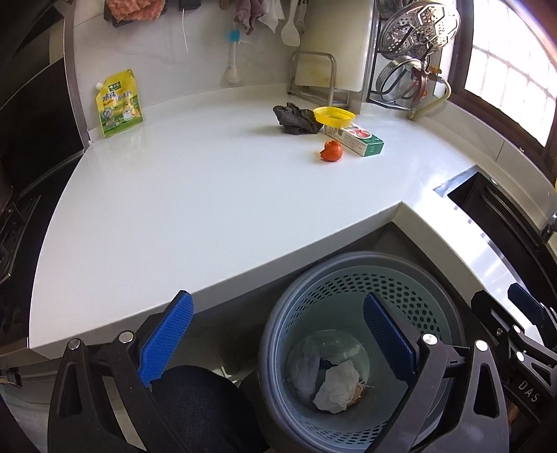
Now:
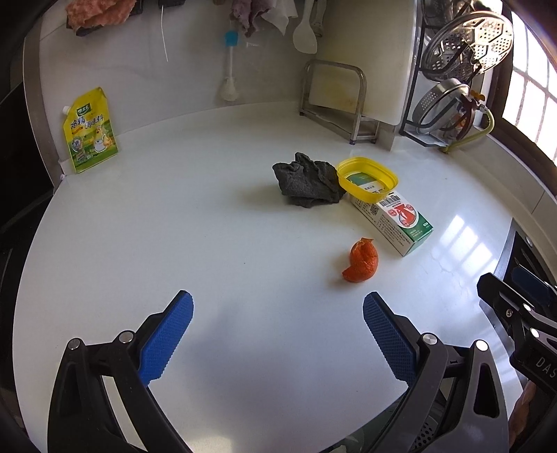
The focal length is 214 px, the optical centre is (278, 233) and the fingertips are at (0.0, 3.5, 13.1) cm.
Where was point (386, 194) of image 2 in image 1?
[348, 124]
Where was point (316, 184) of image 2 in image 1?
[301, 119]
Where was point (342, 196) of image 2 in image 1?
[319, 130]
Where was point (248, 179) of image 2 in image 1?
[254, 124]
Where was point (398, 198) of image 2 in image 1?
[356, 127]
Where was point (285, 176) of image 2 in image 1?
[281, 112]
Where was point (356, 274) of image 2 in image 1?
[329, 155]
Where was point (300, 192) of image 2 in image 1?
[290, 122]
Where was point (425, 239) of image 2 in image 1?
[379, 149]
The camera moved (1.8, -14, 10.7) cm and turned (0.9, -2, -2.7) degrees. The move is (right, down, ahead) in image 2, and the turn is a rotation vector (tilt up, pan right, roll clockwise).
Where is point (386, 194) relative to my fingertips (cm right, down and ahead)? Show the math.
Match in image 1: (348, 124)
Lens distortion: too large to triangulate
Estimated depth ≈ 22.0 cm
Right of the camera ≈ 12.3 cm
Down from the camera ≈ -4.4 cm
From the fingertips = (right, down, depth) - fingertips = (12.3, -4.4, 22.0) - (0.0, 3.5, 13.1) = (12.3, -7.9, 8.9) cm
Between the fingers? no
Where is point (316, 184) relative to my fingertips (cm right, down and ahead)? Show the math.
Match in image 1: (301, 119)
Lens distortion: too large to triangulate
Estimated depth ≈ 23.6 cm
Right of the camera ≈ 4.3 cm
Down from the camera ≈ -5.6 cm
From the fingertips = (right, down, depth) - fingertips = (4.3, -5.6, 23.6) - (0.0, 3.5, 13.1) = (4.3, -9.1, 10.5) cm
Between the fingers? no
